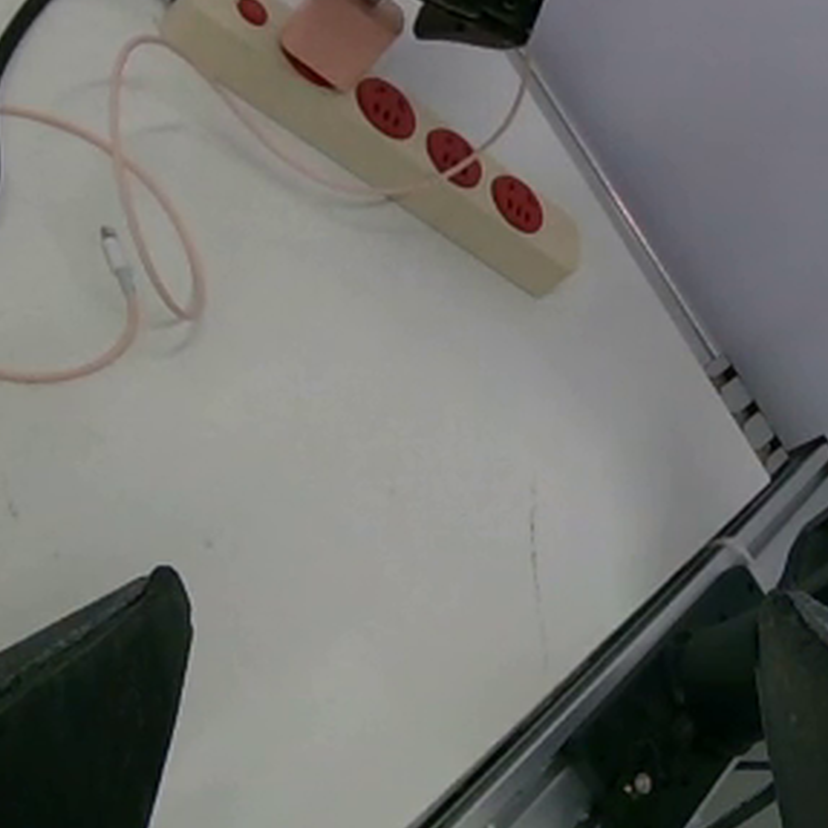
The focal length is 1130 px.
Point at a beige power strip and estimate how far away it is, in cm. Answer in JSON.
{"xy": [382, 134], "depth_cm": 57.2}
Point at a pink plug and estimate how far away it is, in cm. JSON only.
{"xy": [341, 27], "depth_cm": 53.4}
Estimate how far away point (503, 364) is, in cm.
60.8
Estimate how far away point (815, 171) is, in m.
0.746
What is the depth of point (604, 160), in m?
0.823
